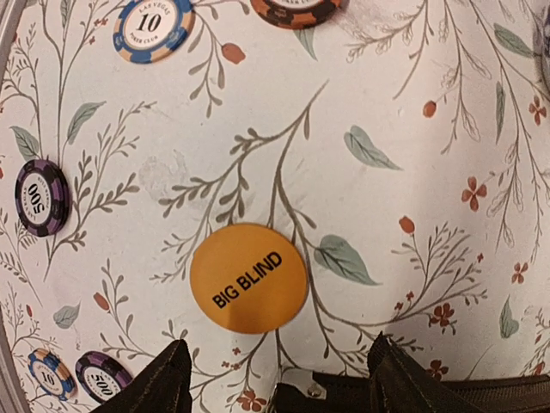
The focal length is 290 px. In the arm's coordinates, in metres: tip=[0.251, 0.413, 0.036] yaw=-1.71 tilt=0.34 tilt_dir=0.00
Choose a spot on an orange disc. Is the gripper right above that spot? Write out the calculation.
Orange disc: at (249, 274)
Spot straight below the gripper: (283, 323)
Gap right in the image ≈ -0.012 m
Gap up in the image ≈ 0.023 m
Image right, in the arm's axes = (cos(yaw), sin(yaw)) = (cos(-1.71), sin(-1.71)) = (-0.139, -0.990)
Image up, in the arm's axes = (-sin(yaw), cos(yaw)) = (0.990, -0.139)
Move = gap right × image right + gap up × image up = -0.012 × (-0.139, -0.990) + 0.023 × (0.990, -0.139) = (0.024, 0.009) m
New position = tip + move = (0.251, 0.413) + (0.024, 0.009) = (0.275, 0.422) m
Distance to move = √(0.024² + 0.009²) = 0.026 m
Lined up (within 0.02 m)? 0.026 ≥ 0.02, so no
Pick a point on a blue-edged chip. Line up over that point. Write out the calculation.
Blue-edged chip: at (151, 27)
Spot straight below the gripper: (283, 323)
Gap right in the image ≈ -0.055 m
Gap up in the image ≈ 0.132 m
Image right, in the arm's axes = (cos(yaw), sin(yaw)) = (cos(-1.71), sin(-1.71)) = (-0.139, -0.990)
Image up, in the arm's axes = (-sin(yaw), cos(yaw)) = (0.990, -0.139)
Move = gap right × image right + gap up × image up = -0.055 × (-0.139, -0.990) + 0.132 × (0.990, -0.139) = (0.138, 0.036) m
New position = tip + move = (0.251, 0.413) + (0.138, 0.036) = (0.389, 0.449) m
Distance to move = √(0.138² + 0.036²) = 0.143 m
Lined up before moving (within 0.02 m)? 0.143 ≥ 0.02, so no
